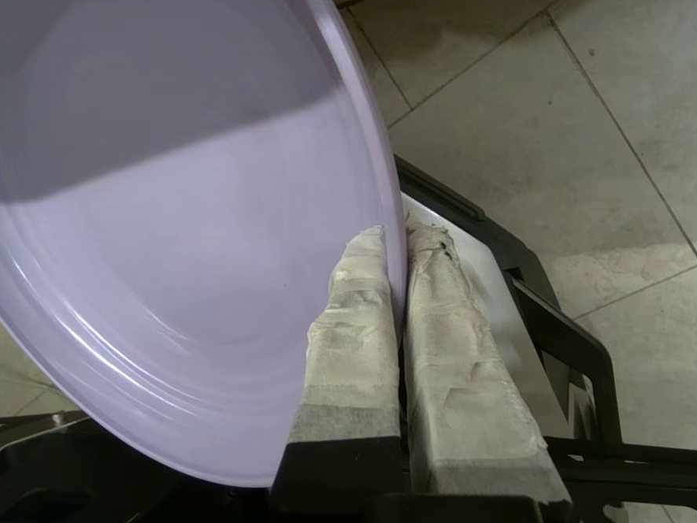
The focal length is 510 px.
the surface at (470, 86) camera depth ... 608 millimetres
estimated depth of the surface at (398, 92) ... 647 millimetres
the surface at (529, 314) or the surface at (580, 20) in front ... the surface at (529, 314)
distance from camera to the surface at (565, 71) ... 562 millimetres
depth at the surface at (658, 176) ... 553 millimetres
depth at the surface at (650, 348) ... 607 millimetres
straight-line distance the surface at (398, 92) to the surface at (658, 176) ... 321 millimetres
